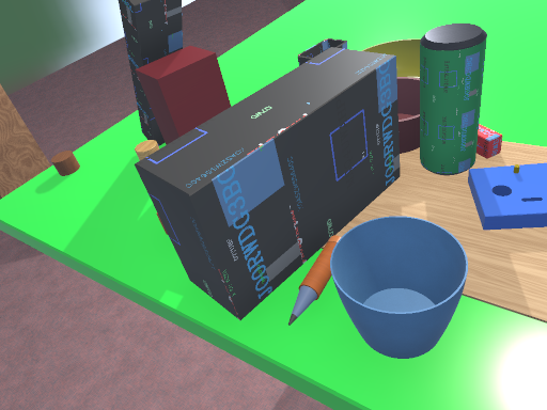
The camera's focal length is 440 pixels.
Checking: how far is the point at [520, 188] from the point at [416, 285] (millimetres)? 138
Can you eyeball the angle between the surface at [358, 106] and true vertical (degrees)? 0
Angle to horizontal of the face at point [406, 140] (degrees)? 77
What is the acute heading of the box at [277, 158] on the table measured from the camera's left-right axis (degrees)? 44
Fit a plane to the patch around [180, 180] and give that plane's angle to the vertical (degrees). 90
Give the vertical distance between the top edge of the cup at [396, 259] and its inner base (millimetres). 64
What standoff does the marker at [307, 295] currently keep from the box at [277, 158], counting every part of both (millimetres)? 7
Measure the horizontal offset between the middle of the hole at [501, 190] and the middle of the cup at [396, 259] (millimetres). 157
